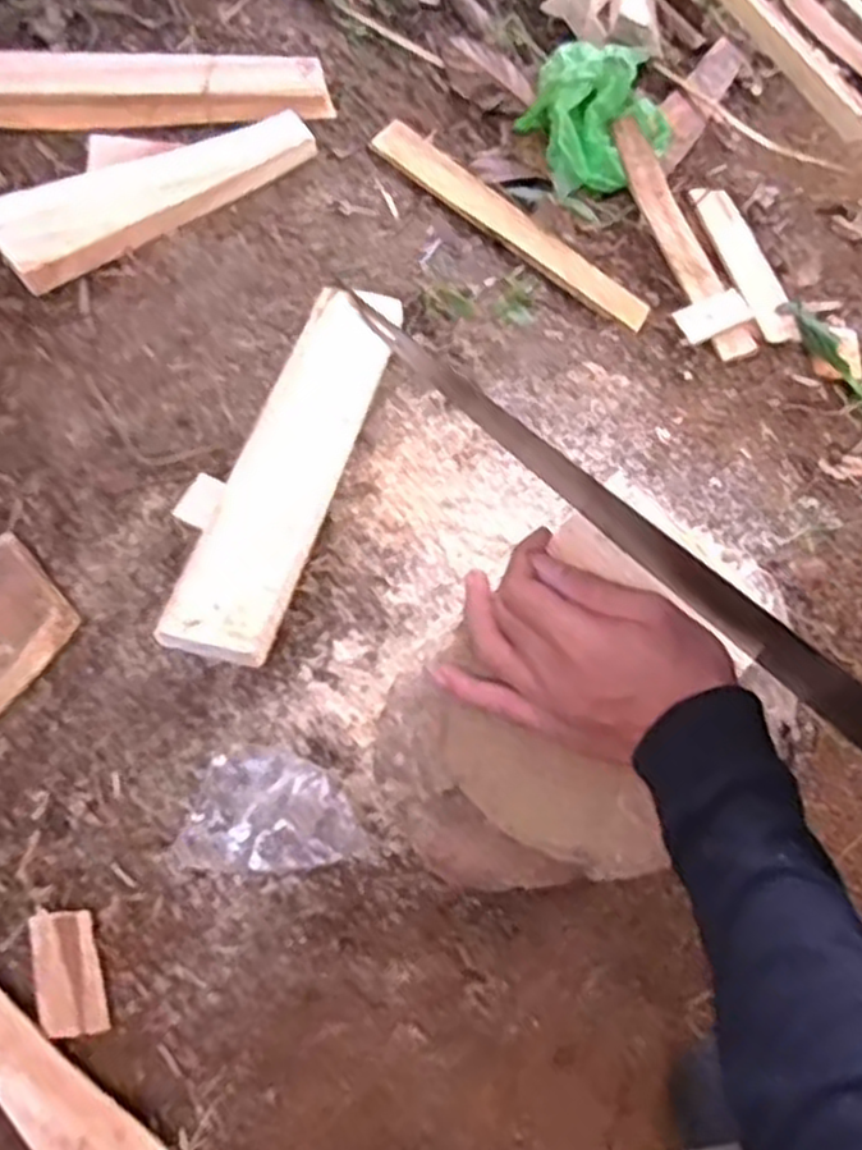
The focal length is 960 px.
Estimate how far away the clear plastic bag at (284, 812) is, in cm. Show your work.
Endpoints: (175, 841), (370, 841)
Physical span: about 12.0 cm
Apparent span = 370 - 175 = 195 px
Depth = focal length * physical span / apparent span = 960 * 12.0 / 195 = 59.1 cm
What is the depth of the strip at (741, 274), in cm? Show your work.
Endpoints: (701, 188), (786, 342)
Physical span: about 17.9 cm
Apparent span = sqrt((786 - 701)^2 + (342 - 188)^2) = 176 px
Depth = focal length * physical span / apparent span = 960 * 17.9 / 176 = 97.6 cm
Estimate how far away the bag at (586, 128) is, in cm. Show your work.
Endpoints: (592, 44), (592, 198)
Physical span: about 15.8 cm
Apparent span = 198 - 44 = 154 px
Depth = focal length * physical span / apparent span = 960 * 15.8 / 154 = 98.5 cm
